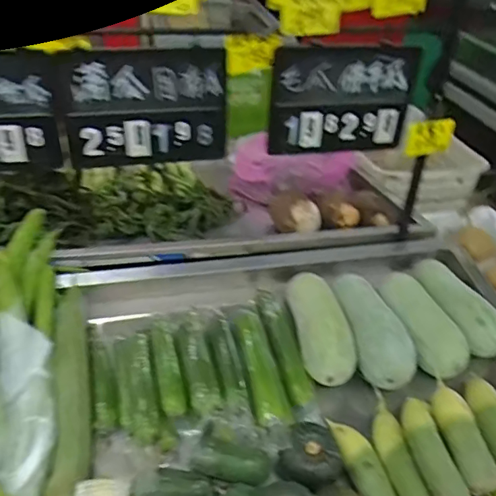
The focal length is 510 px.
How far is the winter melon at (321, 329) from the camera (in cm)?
101.3
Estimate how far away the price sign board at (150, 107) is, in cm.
94.3
